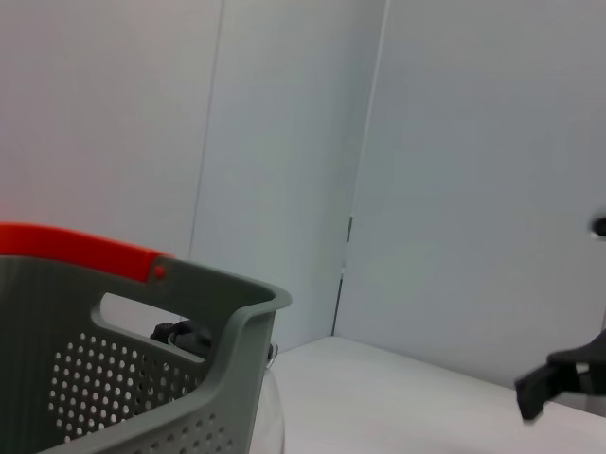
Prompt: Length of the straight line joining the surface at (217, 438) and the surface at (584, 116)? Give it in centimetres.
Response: Roughly 74.7cm.

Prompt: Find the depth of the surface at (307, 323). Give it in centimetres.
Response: Roughly 90.9cm.

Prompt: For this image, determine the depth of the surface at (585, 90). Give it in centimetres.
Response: Roughly 82.7cm.

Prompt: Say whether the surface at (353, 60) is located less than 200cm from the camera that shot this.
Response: Yes.

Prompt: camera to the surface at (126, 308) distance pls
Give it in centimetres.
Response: Roughly 58.7cm.

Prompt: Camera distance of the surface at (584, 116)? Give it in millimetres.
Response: Roughly 827mm.

